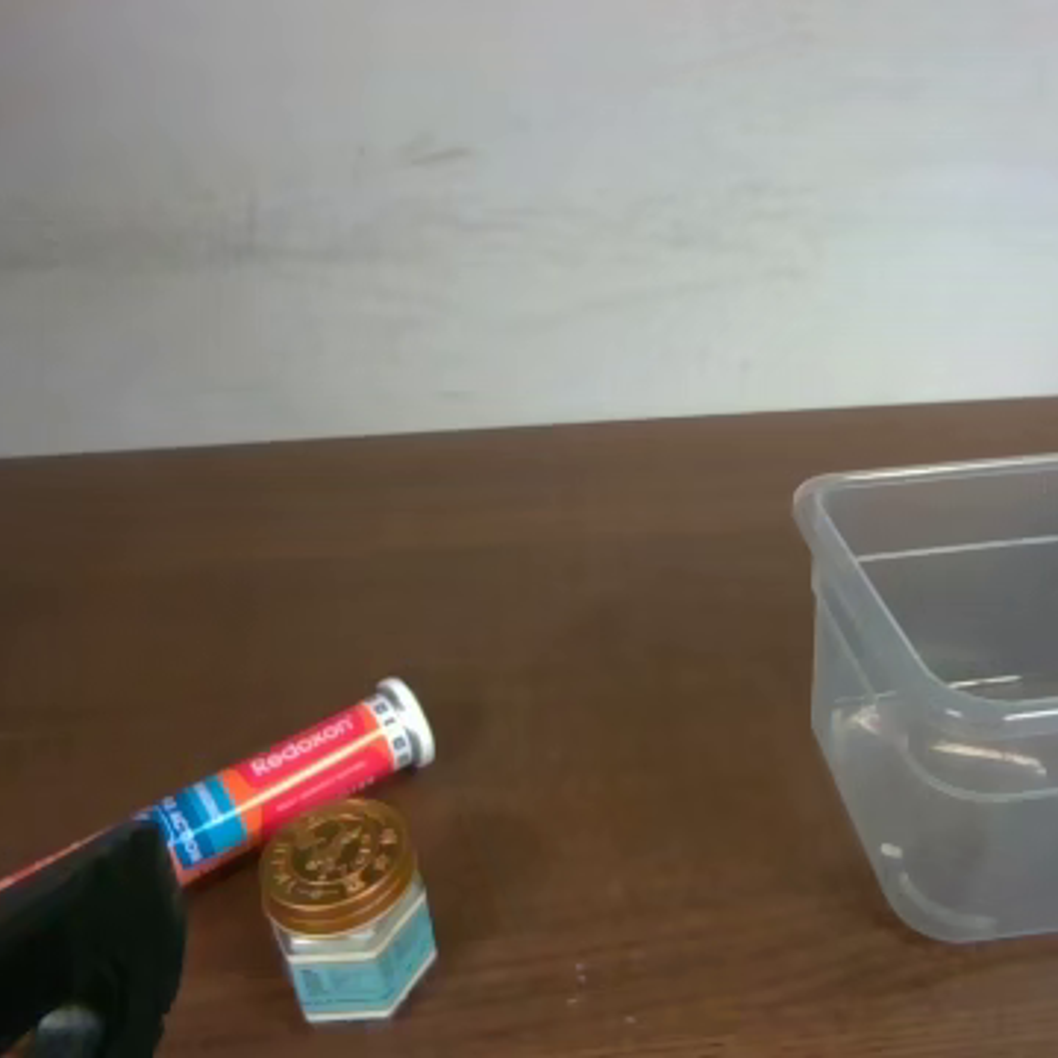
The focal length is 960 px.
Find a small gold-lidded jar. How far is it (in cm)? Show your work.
Position in the image: (342, 891)
Endpoints: (277, 938), (422, 890)
Span in pixels = √((422 − 277)² + (938 − 890)²) = 153 px
Actual span ≈ 3.8 cm
Depth = focal length × actual span ÷ span in pixels = 960 × 3.8 ÷ 153 = 23.8 cm
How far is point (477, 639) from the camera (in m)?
0.421
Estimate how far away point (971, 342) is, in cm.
63.1
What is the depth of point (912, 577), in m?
0.351
